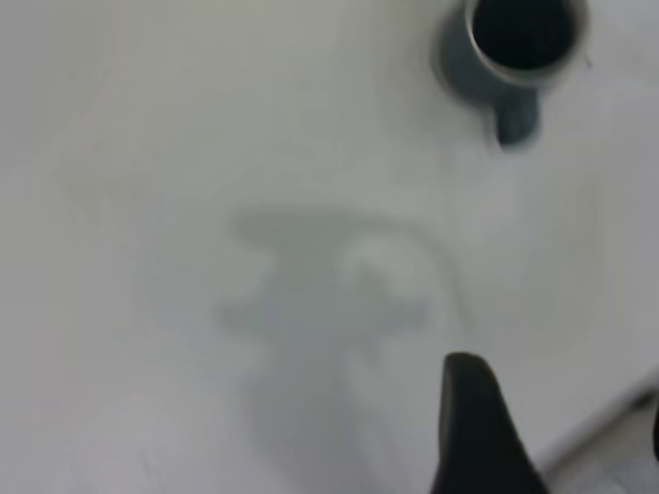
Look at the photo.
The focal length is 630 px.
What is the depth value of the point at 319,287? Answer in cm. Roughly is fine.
52 centimeters

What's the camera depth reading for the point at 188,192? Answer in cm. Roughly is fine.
51 centimeters

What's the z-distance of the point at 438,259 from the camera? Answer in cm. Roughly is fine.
51 centimeters

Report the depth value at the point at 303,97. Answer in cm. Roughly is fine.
50 centimeters

